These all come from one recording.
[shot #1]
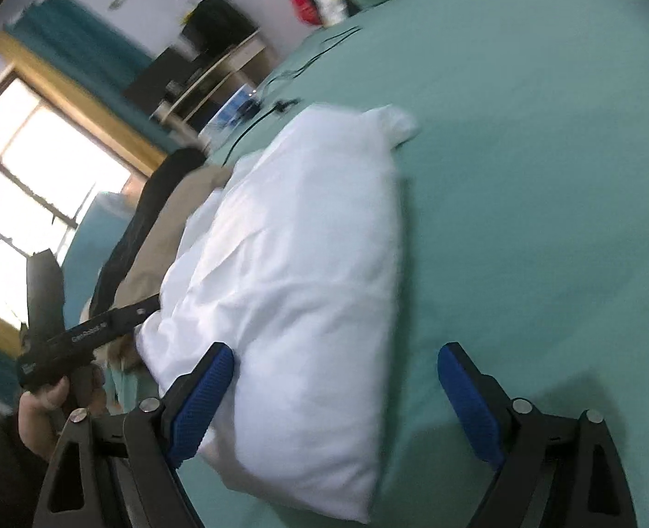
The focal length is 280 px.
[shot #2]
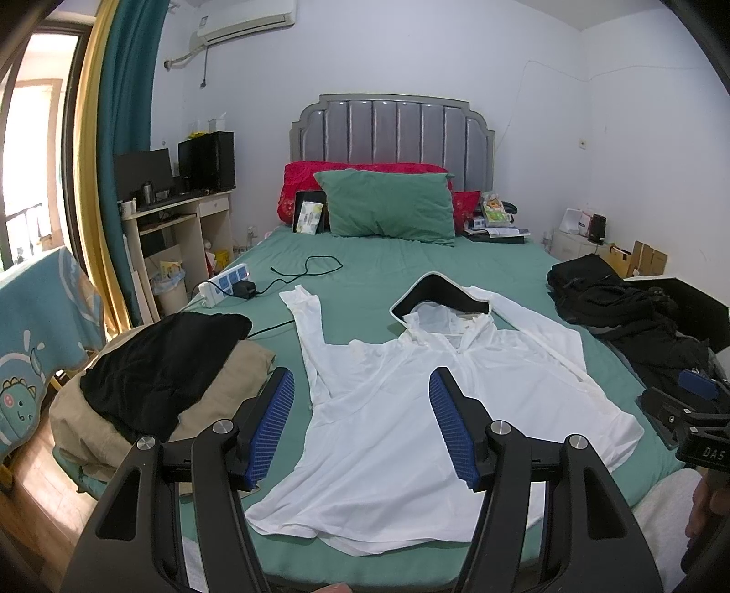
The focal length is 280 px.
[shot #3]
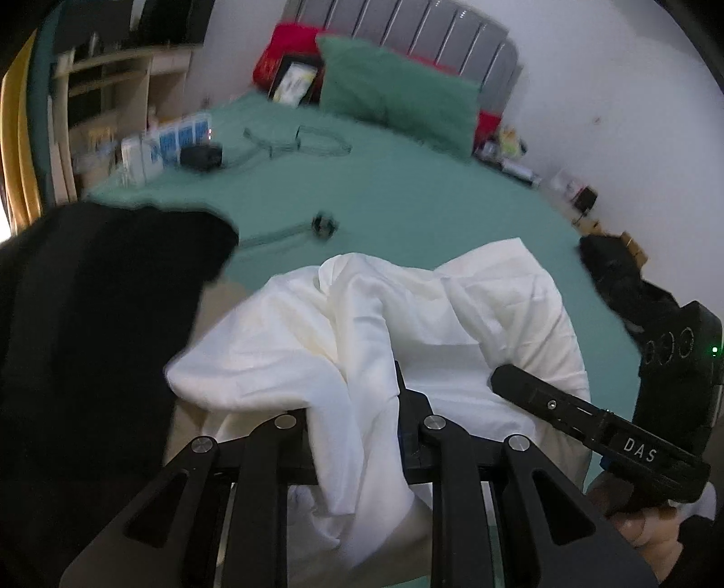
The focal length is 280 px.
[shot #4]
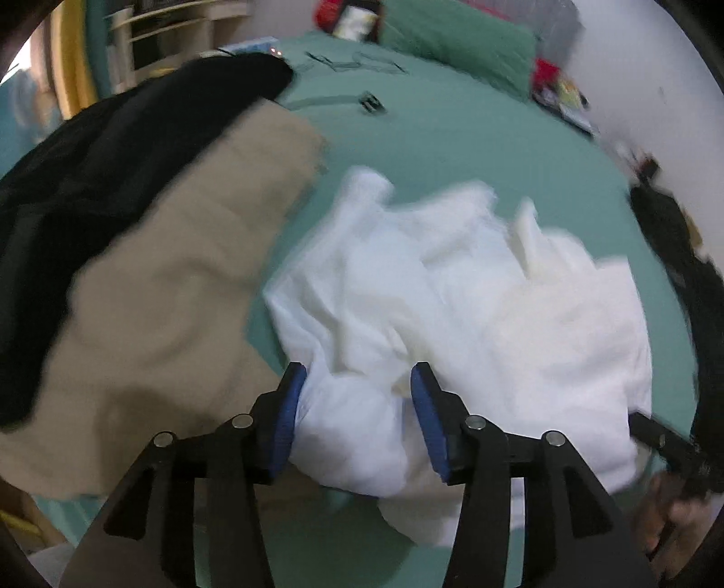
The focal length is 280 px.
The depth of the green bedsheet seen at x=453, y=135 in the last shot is 33.6 cm.
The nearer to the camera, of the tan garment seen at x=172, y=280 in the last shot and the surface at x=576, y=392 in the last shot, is the tan garment seen at x=172, y=280 in the last shot.
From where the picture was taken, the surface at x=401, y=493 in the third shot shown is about 6.6 cm away.
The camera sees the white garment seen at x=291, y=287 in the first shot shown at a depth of 10.7 cm.
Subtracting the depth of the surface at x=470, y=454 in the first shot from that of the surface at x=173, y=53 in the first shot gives 123.2 cm.
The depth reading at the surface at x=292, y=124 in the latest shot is 17.9 cm.
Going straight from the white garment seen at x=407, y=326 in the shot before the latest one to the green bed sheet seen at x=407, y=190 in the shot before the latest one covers 44.1 cm.
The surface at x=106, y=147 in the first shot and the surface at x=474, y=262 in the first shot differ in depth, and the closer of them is the surface at x=474, y=262 in the first shot.
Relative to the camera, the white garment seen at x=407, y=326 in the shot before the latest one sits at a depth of 12.1 cm.
